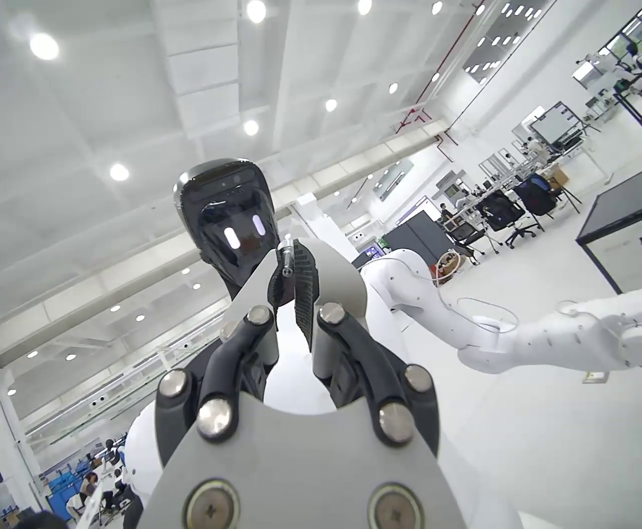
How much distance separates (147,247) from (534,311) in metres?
5.680

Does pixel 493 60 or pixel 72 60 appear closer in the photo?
pixel 72 60

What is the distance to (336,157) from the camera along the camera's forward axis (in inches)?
242.18

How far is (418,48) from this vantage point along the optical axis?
4.623m

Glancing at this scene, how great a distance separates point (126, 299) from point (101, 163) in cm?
281.3

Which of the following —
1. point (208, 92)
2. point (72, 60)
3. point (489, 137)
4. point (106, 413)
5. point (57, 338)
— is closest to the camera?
point (72, 60)

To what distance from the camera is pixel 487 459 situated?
3.719ft

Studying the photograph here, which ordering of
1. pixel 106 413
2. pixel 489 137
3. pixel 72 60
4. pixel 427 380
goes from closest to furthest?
pixel 427 380
pixel 72 60
pixel 106 413
pixel 489 137

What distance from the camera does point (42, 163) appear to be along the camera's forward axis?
2825mm

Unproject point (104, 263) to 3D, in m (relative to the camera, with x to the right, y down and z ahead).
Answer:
(-3.891, 0.157, 4.487)

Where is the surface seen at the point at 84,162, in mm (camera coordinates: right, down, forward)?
(-3028, -1254, 3116)

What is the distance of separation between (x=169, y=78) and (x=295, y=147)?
8.518 ft

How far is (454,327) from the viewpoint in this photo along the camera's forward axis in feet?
1.629

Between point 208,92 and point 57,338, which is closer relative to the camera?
point 208,92

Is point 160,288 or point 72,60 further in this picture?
point 160,288

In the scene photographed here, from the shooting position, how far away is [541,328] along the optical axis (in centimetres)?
39.5

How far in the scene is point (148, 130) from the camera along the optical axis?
3.288m

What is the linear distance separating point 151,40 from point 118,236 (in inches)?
123.84

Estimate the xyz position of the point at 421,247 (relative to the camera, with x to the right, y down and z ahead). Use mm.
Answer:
(1850, -129, 3985)

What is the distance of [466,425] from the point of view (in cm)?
141.5

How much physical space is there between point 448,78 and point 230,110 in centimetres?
583.8

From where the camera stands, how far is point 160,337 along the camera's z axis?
5880mm

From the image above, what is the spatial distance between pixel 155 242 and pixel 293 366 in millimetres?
5288
